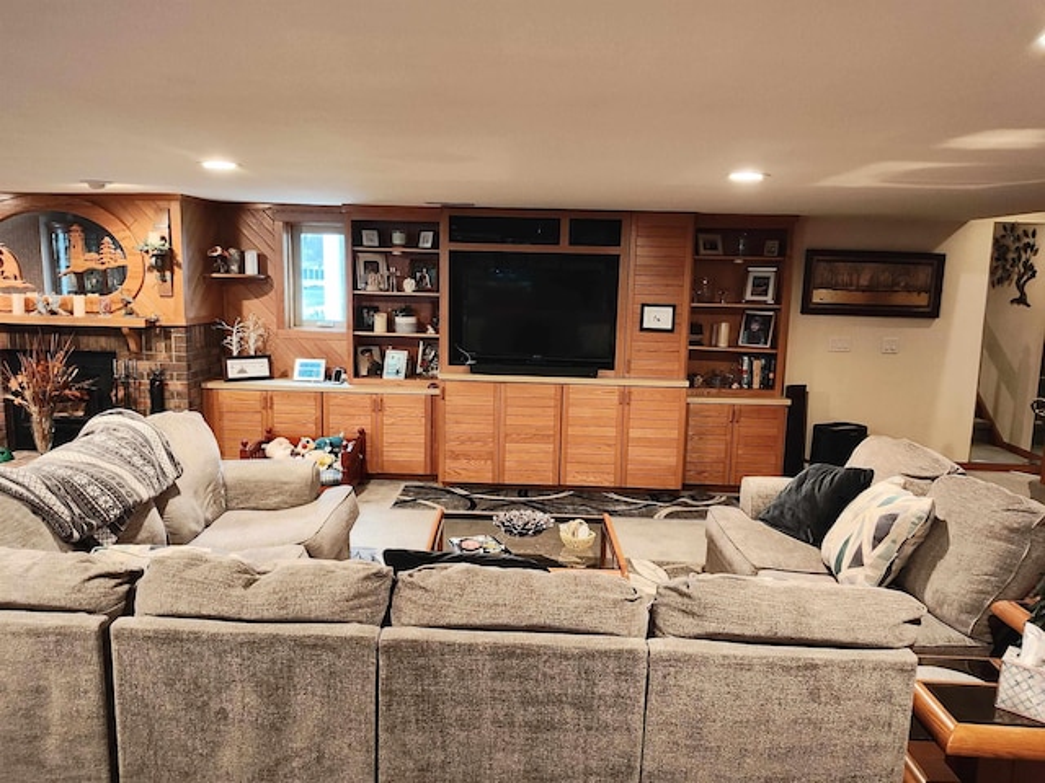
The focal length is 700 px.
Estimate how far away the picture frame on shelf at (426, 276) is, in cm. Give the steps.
Edge pixels: (424, 258), (424, 291)
Physical span ≈ 27.0 cm
Apparent span = 291 - 258 = 33 px
Depth = focal length · physical span / apparent span = 700 · 27.0 / 33 = 572.7 cm
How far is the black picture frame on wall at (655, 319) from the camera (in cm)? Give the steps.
Edge pixels: (639, 318), (675, 318)
Physical span ≈ 27.3 cm
Apparent span = 675 - 639 = 36 px
Depth = focal length · physical span / apparent span = 700 · 27.3 / 36 = 530.8 cm
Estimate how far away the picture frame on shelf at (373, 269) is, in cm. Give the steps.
Edge pixels: (371, 252), (371, 291)
Physical span ≈ 30.7 cm
Apparent span = 291 - 252 = 39 px
Depth = focal length · physical span / apparent span = 700 · 30.7 / 39 = 551.0 cm
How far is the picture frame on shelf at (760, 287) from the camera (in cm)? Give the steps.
Edge pixels: (761, 266), (761, 303)
Physical span ≈ 29.7 cm
Apparent span = 303 - 266 = 37 px
Depth = focal length · physical span / apparent span = 700 · 29.7 / 37 = 561.9 cm
